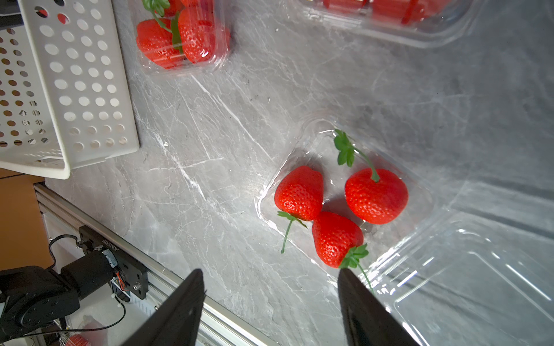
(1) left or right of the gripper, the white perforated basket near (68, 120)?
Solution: Left.
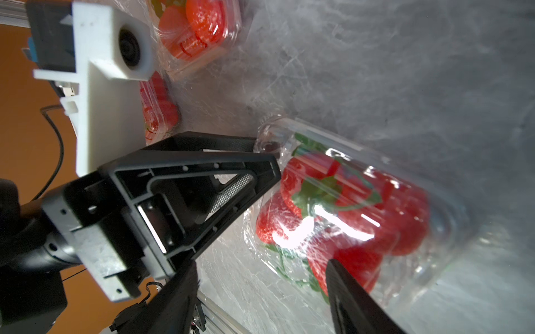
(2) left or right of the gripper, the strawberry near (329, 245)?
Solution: Right.
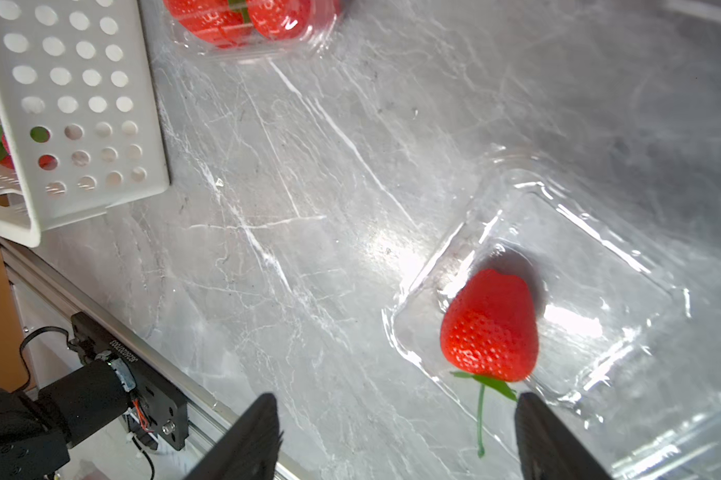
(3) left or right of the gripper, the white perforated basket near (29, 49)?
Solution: Left.
